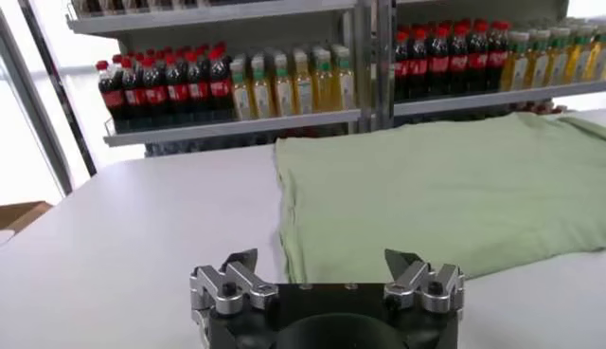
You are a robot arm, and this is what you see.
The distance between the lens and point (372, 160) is 0.522 m.
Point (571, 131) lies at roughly 0.559 m from the camera.
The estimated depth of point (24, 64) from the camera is 1.547 m.
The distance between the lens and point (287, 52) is 1.135 m.
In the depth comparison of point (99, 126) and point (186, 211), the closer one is point (186, 211).
